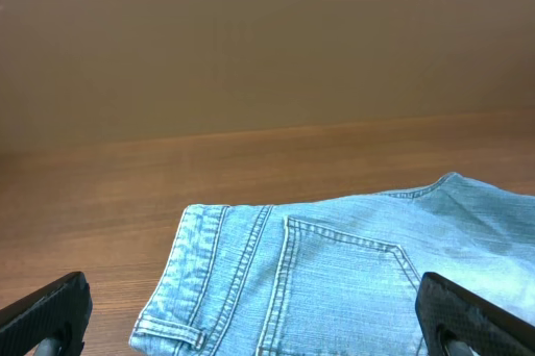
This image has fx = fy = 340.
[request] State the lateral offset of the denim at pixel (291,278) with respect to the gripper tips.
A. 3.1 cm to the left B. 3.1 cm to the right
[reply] B
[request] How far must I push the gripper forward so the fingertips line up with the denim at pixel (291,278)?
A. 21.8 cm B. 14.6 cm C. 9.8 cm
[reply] B
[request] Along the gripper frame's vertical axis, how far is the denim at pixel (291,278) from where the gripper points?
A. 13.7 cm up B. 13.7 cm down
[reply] B
